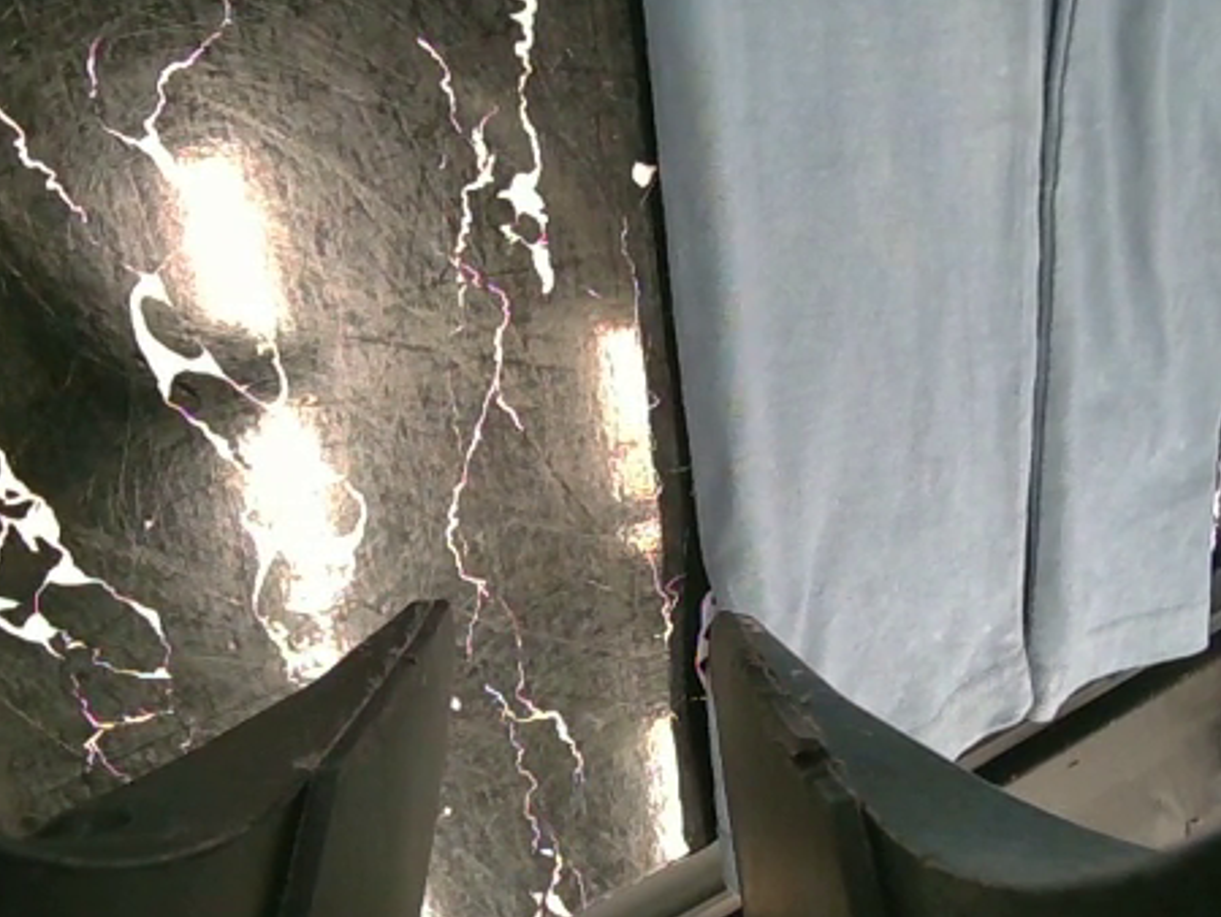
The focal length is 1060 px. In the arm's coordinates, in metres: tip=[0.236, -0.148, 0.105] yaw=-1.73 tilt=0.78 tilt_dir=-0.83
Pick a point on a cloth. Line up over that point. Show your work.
Cloth: at (961, 61)
Where the gripper would land: (353, 473)
Offset right in the picture ≈ 0.164 m
Offset up in the picture ≈ 0.092 m
Picture right, in the arm's axes = (cos(yaw), sin(yaw)) = (cos(-1.73), sin(-1.73)) = (-0.159, -0.987)
Picture up, in the arm's axes = (-sin(yaw), cos(yaw)) = (0.987, -0.159)
Move = offset right * picture right + offset up * picture up = 0.164 * (-0.159, -0.987) + 0.092 * (0.987, -0.159) = (0.065, -0.176) m
Goal = tip + move = (0.236, -0.148) + (0.065, -0.176) = (0.301, -0.324) m
Distance to move = sqrt(0.065^2 + (-0.176)^2) = 0.188 m
Lined up to begin with (within 0.02 m)? 0.188 >= 0.02, so no
